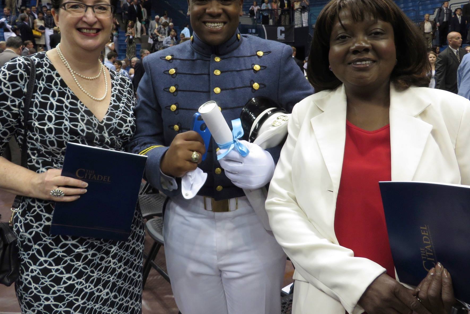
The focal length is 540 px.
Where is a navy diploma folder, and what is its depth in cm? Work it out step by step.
Position in the image: (100, 192)
Edge pixels: (84, 236), (115, 151)
Span in pixels = sqrt((115 - 84)**2 + (236 - 151)**2) = 90 px
Actual span ~ 22.3 cm
Distance = focal length * actual span / span in pixels = 540 * 22.3 / 90 = 133.8 cm
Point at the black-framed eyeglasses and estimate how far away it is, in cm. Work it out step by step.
Position in the image: (84, 7)
Edge pixels: (60, 6), (113, 11)
Span in pixels = sqrt((113 - 60)**2 + (11 - 6)**2) = 53 px
Actual span ~ 13.7 cm
Distance = focal length * actual span / span in pixels = 540 * 13.7 / 53 = 139.6 cm
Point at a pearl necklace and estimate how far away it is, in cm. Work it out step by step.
Position in the image: (86, 77)
Edge pixels: (56, 51), (106, 96)
Span in pixels = sqrt((106 - 56)**2 + (96 - 51)**2) = 67 px
Actual span ~ 18.1 cm
Distance = focal length * actual span / span in pixels = 540 * 18.1 / 67 = 145.9 cm
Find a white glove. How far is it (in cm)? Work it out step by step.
Position in the image: (248, 166)
Edge pixels: (219, 161), (274, 170)
Span in pixels = sqrt((274 - 219)**2 + (170 - 161)**2) = 56 px
Actual span ~ 13.7 cm
Distance = focal length * actual span / span in pixels = 540 * 13.7 / 56 = 132.1 cm
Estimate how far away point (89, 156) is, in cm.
127.9
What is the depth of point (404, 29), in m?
1.282
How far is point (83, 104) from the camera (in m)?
1.417
